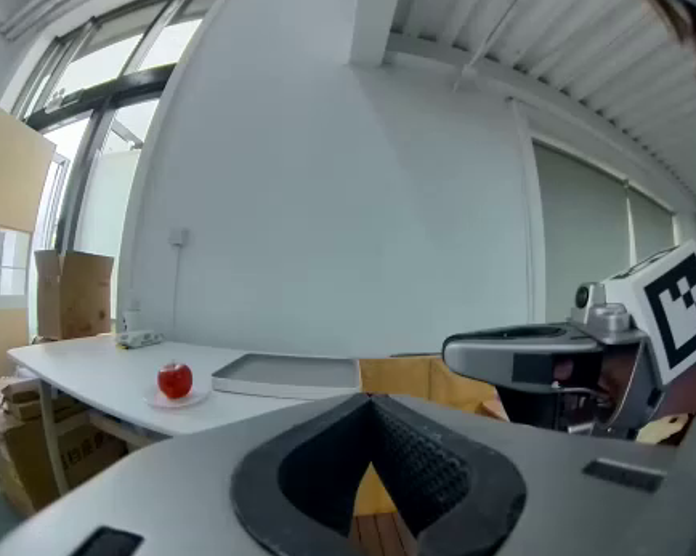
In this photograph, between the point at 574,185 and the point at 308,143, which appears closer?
the point at 308,143

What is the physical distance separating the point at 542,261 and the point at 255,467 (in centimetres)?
159.4

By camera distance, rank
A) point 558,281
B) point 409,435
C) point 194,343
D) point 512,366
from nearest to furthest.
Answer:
point 409,435
point 512,366
point 194,343
point 558,281

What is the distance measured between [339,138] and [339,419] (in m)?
1.306

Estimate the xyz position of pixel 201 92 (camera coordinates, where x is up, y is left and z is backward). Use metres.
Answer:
(1.098, 0.882, -1.110)

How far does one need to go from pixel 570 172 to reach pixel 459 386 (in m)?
1.892

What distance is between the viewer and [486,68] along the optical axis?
110.2 centimetres

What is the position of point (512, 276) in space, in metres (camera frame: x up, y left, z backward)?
(0.010, -0.900, -1.163)

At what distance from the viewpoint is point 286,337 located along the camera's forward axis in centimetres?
107.1

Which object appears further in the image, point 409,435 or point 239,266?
point 239,266

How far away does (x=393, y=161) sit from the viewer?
1151mm

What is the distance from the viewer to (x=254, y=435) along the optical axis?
70 mm

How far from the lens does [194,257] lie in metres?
1.066

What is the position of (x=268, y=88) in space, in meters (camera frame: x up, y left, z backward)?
(1.064, 0.459, -1.133)

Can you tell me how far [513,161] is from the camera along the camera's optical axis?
121.0 cm

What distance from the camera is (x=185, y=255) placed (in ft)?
3.489

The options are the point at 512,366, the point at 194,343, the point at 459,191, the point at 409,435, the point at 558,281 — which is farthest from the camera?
the point at 558,281

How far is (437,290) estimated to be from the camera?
112.9cm

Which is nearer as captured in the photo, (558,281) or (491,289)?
(491,289)

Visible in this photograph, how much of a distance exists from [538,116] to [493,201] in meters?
0.923

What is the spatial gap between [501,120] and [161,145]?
6.730ft

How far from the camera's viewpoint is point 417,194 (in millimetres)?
1149

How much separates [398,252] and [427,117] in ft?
2.687
